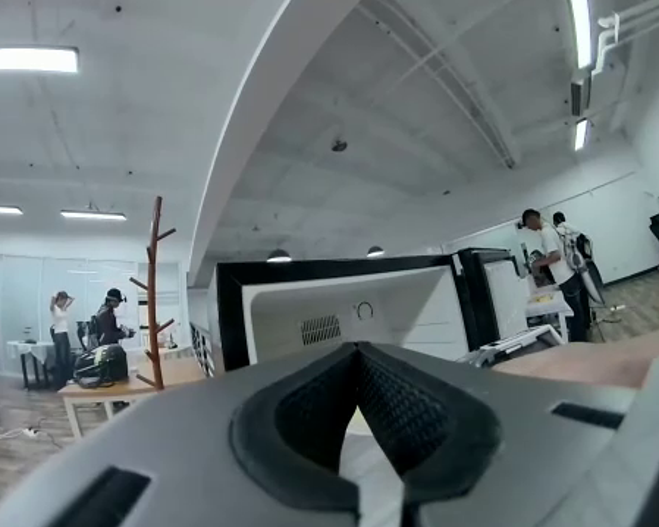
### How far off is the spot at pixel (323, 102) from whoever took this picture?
2247 millimetres.

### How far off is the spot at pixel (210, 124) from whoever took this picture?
2305 millimetres.

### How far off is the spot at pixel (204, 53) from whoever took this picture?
1418 millimetres.

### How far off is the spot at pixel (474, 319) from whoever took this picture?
358 millimetres.

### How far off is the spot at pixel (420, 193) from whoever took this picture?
4947 millimetres.

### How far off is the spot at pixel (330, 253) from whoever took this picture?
6574 millimetres.

